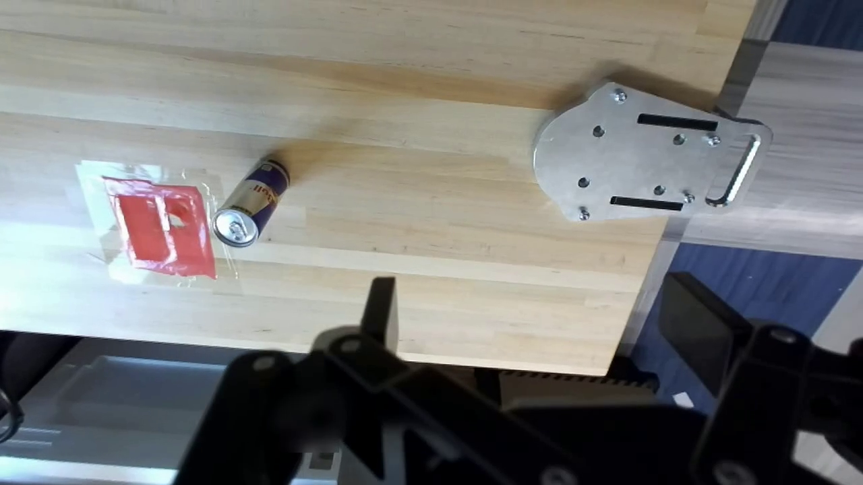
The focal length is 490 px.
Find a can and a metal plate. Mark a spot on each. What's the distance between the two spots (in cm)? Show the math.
Can: at (254, 201), depth: about 54.4 cm
Metal plate: at (628, 159), depth: about 61.8 cm
Offset in the image plane: about 44.3 cm
Depth offset = 61.8 - 54.4 = 7.4 cm
Distance = sqrt(offset in the image plane^2 + depth offset^2) = sqrt(44.3^2 + 7.4^2) = 44.9 cm
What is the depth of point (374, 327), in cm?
12.8
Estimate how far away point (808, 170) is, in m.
1.49
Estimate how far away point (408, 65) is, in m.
0.57
